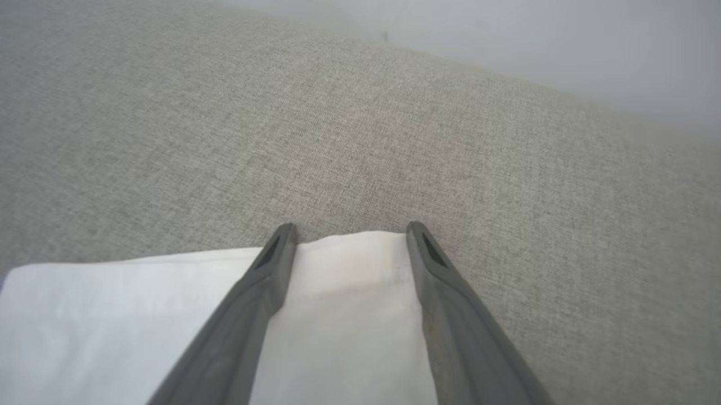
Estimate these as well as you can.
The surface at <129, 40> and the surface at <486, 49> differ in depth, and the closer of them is the surface at <129, 40>.
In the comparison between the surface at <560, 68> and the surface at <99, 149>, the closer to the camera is the surface at <99, 149>.
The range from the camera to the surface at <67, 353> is 0.084 m.
